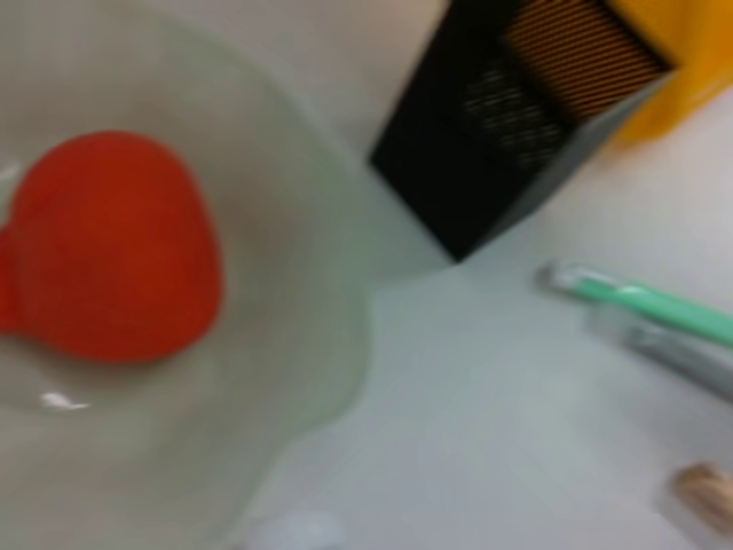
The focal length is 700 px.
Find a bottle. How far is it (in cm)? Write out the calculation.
Position in the image: (291, 532)
Edges: (254, 530), (345, 530)
Size in the image = 345 - 254 = 91 px
Real size ≈ 3.5 cm
Depth = focal length · real size / size in the image = 700 · 3.5 / 91 = 26.9 cm
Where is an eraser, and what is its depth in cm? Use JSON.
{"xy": [708, 492], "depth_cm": 32.1}
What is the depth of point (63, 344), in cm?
25.1
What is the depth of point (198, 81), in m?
0.307
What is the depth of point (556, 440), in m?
0.317
